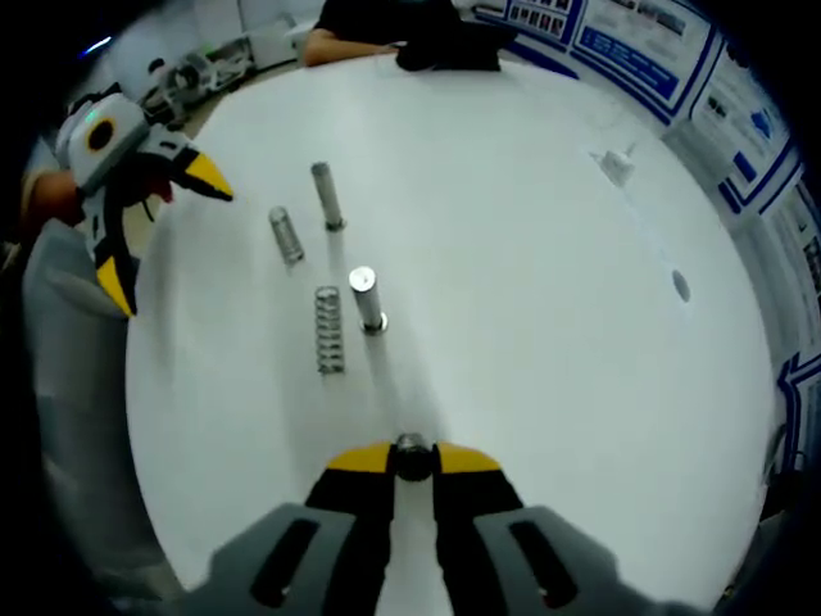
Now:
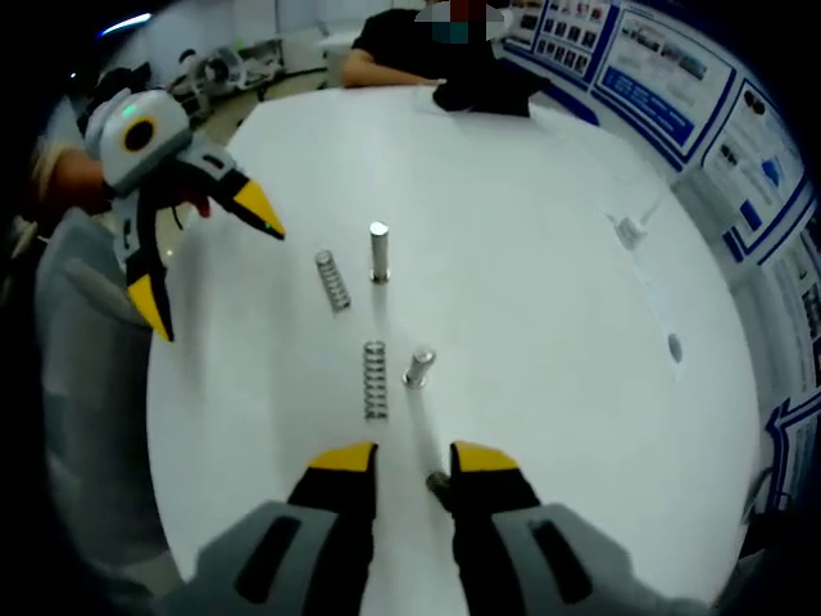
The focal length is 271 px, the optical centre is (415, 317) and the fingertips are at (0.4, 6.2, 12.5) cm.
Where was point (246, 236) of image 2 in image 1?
[210, 213]
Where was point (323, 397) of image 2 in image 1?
[278, 355]
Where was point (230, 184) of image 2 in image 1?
[182, 160]
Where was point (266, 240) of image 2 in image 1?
[225, 212]
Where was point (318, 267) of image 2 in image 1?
[273, 226]
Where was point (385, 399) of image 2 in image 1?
[340, 349]
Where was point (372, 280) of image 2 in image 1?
[327, 229]
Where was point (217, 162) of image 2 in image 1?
[171, 145]
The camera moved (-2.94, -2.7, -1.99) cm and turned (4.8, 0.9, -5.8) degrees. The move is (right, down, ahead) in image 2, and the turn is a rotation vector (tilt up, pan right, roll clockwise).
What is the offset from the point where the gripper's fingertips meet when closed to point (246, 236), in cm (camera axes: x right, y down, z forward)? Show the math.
Match in image 1: (210, 213)
Lens distortion: too large to triangulate
Depth by eye ≈ 22.6 cm
Right of the camera ≈ -17.0 cm
Down from the camera ≈ -8.1 cm
From the fingertips = (right, down, depth) - fingertips = (-17.0, -8.1, 22.6) - (0.4, 6.2, 12.5) = (-17.4, -14.3, 10.1) cm
Between the fingers? no
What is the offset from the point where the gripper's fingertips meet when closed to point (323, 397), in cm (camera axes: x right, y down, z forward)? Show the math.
Match in image 1: (278, 355)
Lens distortion: too large to triangulate
Depth by eye ≈ 17.4 cm
Right of the camera ≈ -6.3 cm
Down from the camera ≈ 5.5 cm
From the fingertips = (right, down, depth) - fingertips = (-6.3, 5.5, 17.4) - (0.4, 6.2, 12.5) = (-6.7, -0.7, 4.9) cm
Between the fingers? no
